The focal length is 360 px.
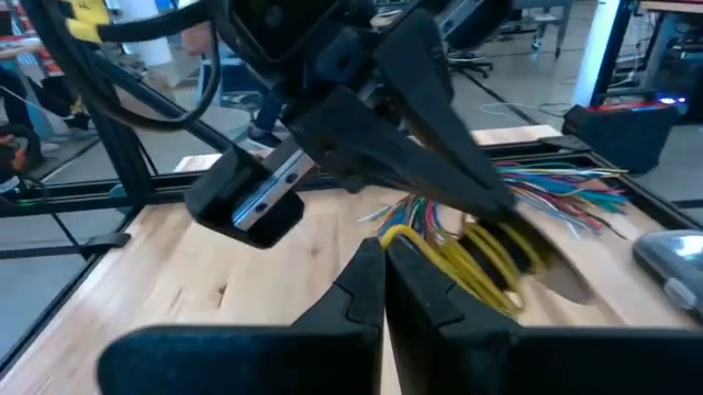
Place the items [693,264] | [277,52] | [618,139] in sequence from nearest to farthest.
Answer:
[277,52] < [693,264] < [618,139]

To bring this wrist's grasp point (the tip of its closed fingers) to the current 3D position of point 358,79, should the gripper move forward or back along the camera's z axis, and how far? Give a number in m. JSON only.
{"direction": "forward", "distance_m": 0.031}

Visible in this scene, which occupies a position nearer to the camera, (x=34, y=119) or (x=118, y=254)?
(x=118, y=254)

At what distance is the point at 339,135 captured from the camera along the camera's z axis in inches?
5.15

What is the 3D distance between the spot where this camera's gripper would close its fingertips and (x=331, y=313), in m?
0.049

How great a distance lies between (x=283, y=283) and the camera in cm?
39.8

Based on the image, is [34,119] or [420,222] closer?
[420,222]

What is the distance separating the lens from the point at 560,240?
420 mm

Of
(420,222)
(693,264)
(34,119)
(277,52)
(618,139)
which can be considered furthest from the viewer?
(34,119)

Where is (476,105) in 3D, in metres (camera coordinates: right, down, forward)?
(1.038, -0.730, 2.931)

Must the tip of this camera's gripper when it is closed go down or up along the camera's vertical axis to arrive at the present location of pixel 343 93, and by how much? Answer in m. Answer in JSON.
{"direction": "up", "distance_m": 0.056}

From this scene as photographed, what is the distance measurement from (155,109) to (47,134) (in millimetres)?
3202

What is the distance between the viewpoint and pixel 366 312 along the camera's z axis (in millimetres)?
62

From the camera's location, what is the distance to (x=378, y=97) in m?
0.143

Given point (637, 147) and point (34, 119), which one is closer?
point (637, 147)

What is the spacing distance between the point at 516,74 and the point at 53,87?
4140 millimetres

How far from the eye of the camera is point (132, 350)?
0.034 meters

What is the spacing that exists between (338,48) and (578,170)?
49.4cm

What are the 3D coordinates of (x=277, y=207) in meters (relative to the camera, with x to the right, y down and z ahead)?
(-0.036, 0.007, 0.176)

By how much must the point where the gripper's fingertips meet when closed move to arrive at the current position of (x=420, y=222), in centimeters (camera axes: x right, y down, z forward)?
(7.8, 1.7, 34.4)

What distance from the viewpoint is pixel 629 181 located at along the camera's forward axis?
1.573ft

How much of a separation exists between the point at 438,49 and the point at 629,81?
3.620m

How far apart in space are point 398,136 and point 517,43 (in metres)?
4.786

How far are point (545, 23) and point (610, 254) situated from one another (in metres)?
4.448

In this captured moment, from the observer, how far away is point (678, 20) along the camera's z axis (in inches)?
98.76

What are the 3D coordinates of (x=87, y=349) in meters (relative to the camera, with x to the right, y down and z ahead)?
(-0.255, 0.151, 0.343)

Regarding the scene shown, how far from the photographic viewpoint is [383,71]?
0.132 metres
